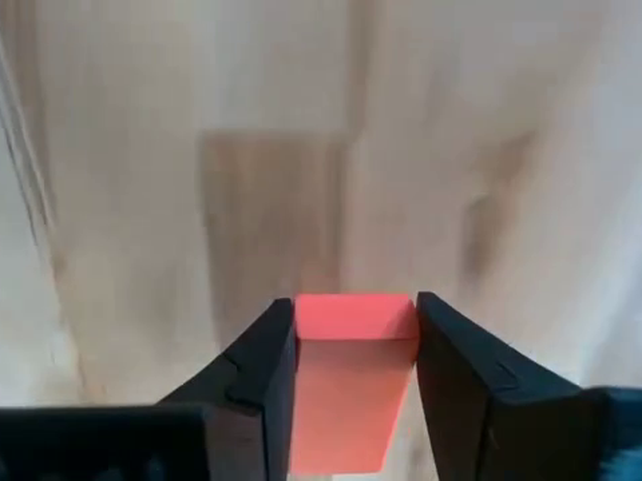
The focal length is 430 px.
How far into the scene is the point at 268,179, counting from the camera, in cm? Return JSON.

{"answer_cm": 11.9}

What's the depth of the point at 249,31 in this frame, in cm? Return JSON.

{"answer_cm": 10.0}

How far away from the viewer does the orange-red block near 351,350 sit, in cm? Return JSON.

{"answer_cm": 9.2}

From where the camera is, is the point at 528,118 the more distant one compared to the point at 518,348? Return JSON.

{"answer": false}

How far are the point at 64,357 and the orange-red block near 351,350 from each other, in cm? Return JSON.

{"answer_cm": 11.7}

From the camera's viewpoint, is the point at 182,303 closer in than the point at 340,43? Return JSON.

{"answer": false}

Estimate the distance between the camera and the point at 64,357. Answer in cm. Return JSON.

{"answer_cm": 15.2}

